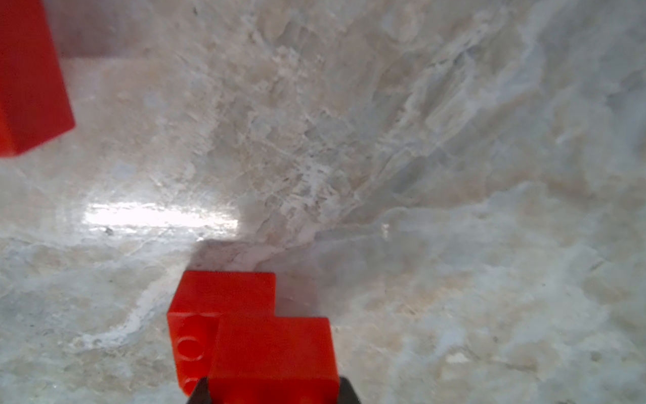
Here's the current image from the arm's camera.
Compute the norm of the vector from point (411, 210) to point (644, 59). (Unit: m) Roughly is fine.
Measured point to point, point (411, 210) and point (644, 59) are 0.06 metres apart.
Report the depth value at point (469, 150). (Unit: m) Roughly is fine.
The camera depth at point (469, 150) is 0.10 metres.
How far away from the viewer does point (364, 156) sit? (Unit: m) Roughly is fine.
From where the picture was taken, point (364, 156) is about 0.10 metres away.
